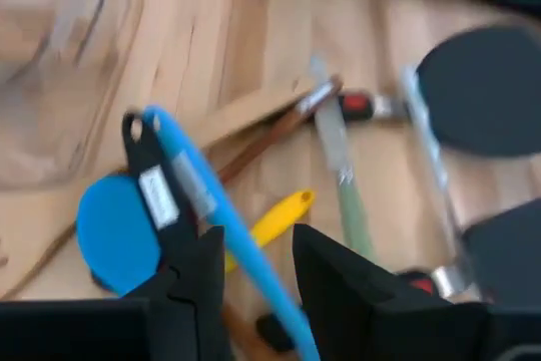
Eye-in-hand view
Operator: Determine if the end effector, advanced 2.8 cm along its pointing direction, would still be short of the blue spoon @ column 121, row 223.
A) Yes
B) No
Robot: A) Yes
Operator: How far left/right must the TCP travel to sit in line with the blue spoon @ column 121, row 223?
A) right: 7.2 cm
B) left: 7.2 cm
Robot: B) left: 7.2 cm
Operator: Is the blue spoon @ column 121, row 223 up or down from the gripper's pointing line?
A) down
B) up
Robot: A) down
